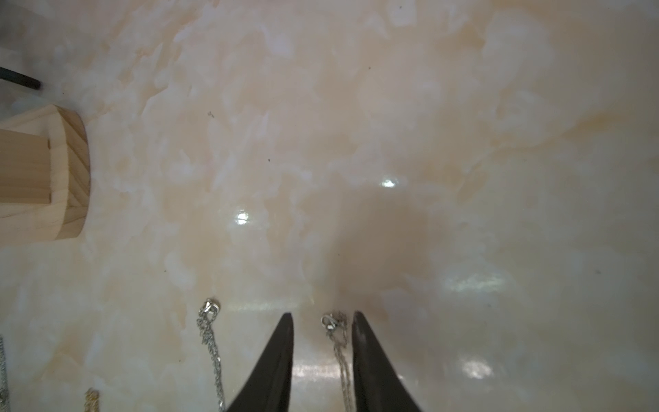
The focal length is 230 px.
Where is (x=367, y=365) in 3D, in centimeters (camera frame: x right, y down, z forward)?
(1.4, 4.6, 6.8)

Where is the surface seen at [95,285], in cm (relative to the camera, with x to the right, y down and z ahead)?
(-15.5, 5.6, 15.8)

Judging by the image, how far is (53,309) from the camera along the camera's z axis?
167mm

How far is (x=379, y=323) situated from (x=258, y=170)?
97mm

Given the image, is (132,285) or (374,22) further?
(132,285)

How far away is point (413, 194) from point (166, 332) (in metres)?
0.163

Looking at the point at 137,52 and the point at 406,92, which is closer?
the point at 406,92

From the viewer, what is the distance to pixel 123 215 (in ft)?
0.502

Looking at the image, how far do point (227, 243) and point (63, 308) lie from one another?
0.143m

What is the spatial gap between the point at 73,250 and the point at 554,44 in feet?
0.982

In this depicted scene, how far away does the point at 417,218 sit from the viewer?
0.108m

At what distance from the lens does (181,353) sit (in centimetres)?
13.8

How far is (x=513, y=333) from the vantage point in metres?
0.097

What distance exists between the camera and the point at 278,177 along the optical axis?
126 mm

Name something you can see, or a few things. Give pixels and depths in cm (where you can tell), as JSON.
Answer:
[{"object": "marble-look tabletop", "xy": [356, 142], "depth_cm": 11.6}, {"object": "necklace", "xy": [341, 356]}]

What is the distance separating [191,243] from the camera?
13.9 centimetres

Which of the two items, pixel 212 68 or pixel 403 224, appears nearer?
pixel 403 224

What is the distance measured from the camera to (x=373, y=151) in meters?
0.114
